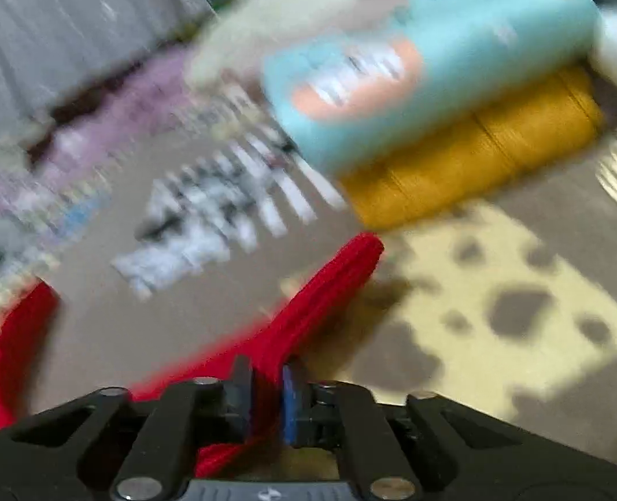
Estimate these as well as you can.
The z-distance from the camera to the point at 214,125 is 758 mm.
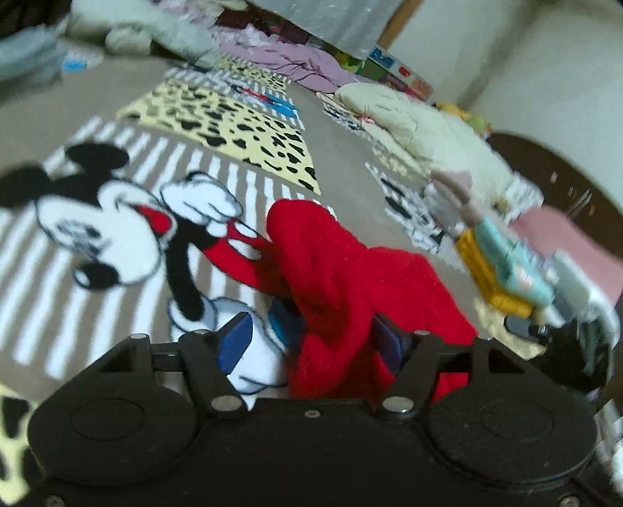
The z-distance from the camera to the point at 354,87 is 1093 mm.
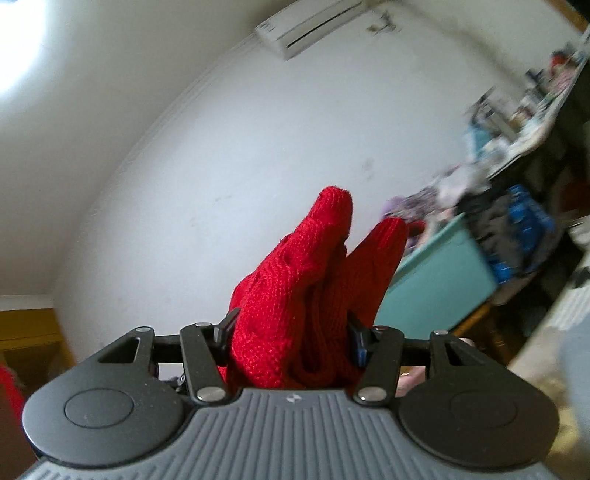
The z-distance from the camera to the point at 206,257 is 1541 mm.
